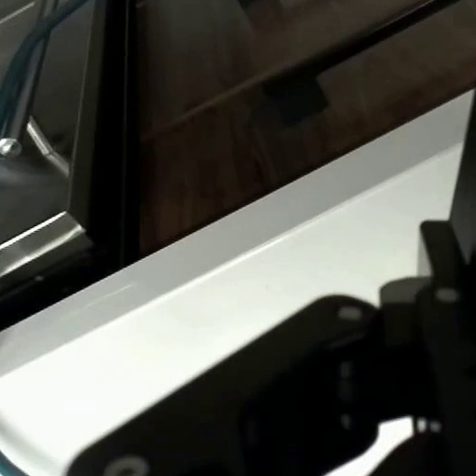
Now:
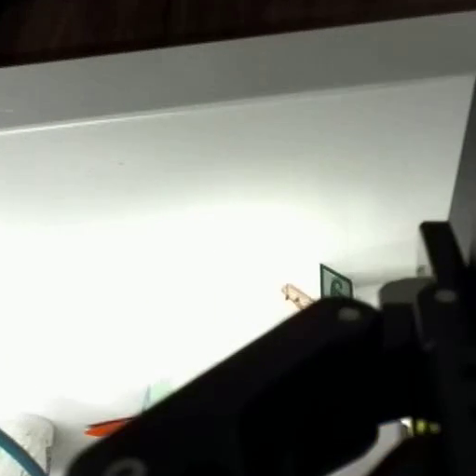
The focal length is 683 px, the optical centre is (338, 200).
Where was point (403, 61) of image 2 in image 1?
[446, 135]
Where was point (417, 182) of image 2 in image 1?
out of view
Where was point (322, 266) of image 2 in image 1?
hidden
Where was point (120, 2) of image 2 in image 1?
[222, 179]
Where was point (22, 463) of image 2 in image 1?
out of view
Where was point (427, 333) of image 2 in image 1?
on the gripper
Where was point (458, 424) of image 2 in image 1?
on the gripper
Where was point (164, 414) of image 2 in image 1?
on the gripper
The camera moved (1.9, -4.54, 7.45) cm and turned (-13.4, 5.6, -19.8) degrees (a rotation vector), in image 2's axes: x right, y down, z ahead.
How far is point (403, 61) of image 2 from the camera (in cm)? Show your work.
Same point in image 1: (446, 135)
Lens distortion: small
Corrected for the turn = (446, 135) rotated by (13.4, -5.6, 19.8) degrees = (427, 3)
Shift in y = 3 - 61 = -58 px
Pixels from centre = 3 - 200 = -197 px
Depth = (focal length * move down - pixels from centre * move ahead) / shift = (683 * (-4.54) - (-197) * 7.45) / (-58) = (-3100.82 - (-1467.65)) / (-58) = -1633.17 / (-58) = 28.2 cm
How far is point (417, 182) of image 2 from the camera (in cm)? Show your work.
Same point in image 1: out of view, so can't triangulate
Estimated depth ≈ 32.3 cm
